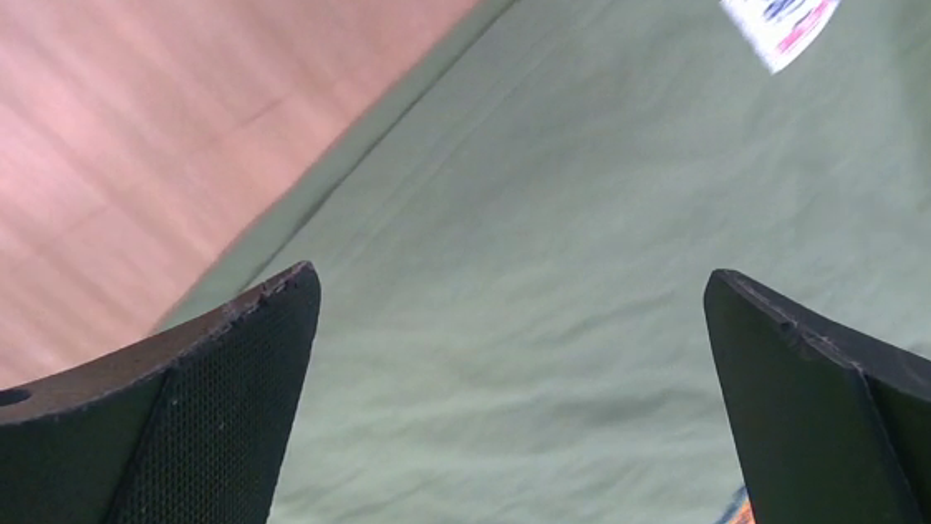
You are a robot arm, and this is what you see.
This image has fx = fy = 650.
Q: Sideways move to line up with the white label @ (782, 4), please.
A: Something like 11 cm right.
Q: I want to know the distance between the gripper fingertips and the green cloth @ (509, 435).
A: My estimate: 14 cm.
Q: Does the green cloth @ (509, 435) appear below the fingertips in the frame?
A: Yes.
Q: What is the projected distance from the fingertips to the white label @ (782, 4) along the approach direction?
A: The white label @ (782, 4): 15 cm.
